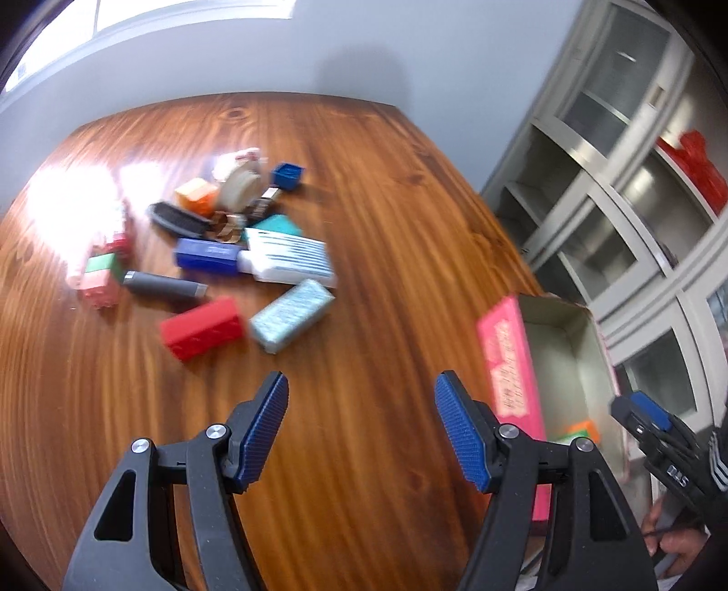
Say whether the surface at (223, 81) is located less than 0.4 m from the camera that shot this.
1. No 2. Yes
1
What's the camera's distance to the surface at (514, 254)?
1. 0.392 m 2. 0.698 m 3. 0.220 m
1
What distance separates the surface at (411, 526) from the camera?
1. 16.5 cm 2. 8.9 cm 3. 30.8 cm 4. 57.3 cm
1
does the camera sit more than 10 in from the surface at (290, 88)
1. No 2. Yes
2
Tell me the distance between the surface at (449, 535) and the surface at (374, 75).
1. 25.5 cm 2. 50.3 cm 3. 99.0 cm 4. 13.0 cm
3
